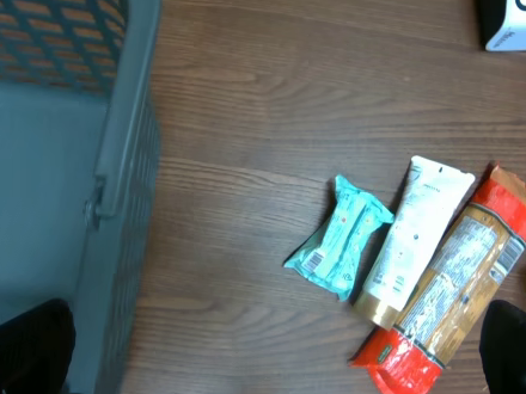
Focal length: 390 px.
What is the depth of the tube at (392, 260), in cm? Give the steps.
Real size ≈ 20.5 cm
Opposite edges: (363, 314), (445, 165)
Size in the image = √((445 - 363)² + (314 - 165)²) = 170 px
Distance = focal length × real size / size in the image = 390 × 20.5 / 170 = 47.0 cm
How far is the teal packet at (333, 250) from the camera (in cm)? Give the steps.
Real size ≈ 11.9 cm
Opposite edges: (315, 283), (367, 193)
Size in the image = √((367 - 315)² + (283 - 193)²) = 104 px
Distance = focal length × real size / size in the image = 390 × 11.9 / 104 = 44.6 cm
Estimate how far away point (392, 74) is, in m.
0.511
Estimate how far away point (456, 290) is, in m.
0.449
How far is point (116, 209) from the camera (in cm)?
19.4
